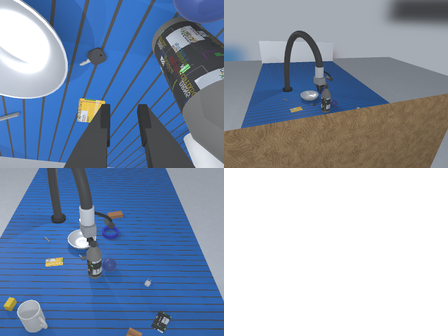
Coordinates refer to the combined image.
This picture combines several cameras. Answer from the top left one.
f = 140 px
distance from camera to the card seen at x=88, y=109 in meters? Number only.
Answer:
0.318
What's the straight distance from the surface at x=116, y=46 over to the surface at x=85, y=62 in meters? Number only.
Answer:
0.055
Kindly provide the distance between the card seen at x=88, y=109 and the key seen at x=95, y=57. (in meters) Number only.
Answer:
0.138
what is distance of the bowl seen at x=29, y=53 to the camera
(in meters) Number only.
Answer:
0.216
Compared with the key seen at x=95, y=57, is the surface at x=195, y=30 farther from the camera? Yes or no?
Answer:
No.
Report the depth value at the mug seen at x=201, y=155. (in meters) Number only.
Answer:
0.361
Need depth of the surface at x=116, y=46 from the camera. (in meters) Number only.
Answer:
0.217
